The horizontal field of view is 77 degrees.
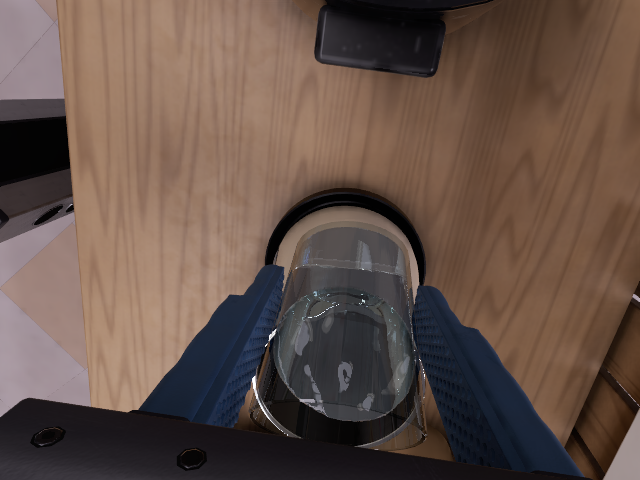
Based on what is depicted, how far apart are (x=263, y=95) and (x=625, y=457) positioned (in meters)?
0.521

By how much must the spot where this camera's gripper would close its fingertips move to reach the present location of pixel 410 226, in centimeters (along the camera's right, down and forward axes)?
(8.2, -4.4, 22.4)

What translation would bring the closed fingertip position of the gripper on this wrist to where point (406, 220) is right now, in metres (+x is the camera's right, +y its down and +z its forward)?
(0.077, -0.050, 0.223)

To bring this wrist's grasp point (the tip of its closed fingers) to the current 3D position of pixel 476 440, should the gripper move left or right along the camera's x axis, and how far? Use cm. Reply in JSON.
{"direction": "right", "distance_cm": 2.7}

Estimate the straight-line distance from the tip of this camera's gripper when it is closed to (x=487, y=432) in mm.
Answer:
111

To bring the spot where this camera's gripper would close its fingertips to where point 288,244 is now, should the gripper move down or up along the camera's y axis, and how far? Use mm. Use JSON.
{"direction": "up", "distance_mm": 25}

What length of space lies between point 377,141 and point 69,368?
5.782ft

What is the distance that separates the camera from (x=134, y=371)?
1.829 feet

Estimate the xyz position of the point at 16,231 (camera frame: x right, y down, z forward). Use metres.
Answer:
(-0.524, -0.015, 0.698)

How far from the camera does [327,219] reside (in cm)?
39.0

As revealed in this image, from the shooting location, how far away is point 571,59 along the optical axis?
0.385 meters

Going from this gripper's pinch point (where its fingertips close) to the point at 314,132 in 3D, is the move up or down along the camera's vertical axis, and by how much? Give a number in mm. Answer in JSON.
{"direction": "up", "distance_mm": 143}

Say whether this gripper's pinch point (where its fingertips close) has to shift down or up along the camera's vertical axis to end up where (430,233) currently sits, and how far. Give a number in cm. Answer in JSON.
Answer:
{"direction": "up", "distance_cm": 3.7}

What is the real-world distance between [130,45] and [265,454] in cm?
45.7

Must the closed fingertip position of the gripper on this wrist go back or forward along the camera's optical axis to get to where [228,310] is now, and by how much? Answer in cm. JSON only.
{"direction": "back", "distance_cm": 6.1}

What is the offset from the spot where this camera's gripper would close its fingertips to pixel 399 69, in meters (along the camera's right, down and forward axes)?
(0.036, -0.137, 0.050)

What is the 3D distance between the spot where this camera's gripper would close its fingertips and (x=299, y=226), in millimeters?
210

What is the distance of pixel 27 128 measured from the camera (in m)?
0.752

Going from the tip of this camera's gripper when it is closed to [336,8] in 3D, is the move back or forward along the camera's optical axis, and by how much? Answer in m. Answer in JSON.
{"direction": "forward", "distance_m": 0.041}

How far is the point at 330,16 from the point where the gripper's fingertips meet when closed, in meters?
0.171
